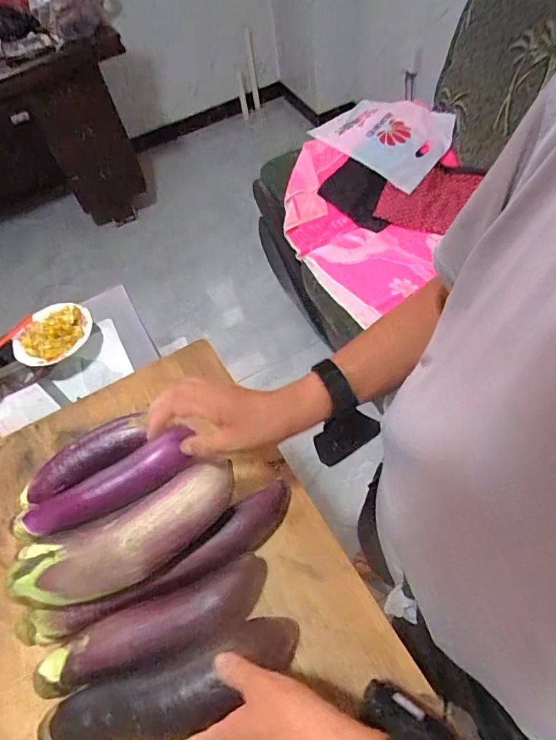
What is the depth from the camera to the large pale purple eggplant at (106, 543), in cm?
48.8
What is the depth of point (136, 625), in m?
0.46
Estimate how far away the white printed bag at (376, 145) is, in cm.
150.5
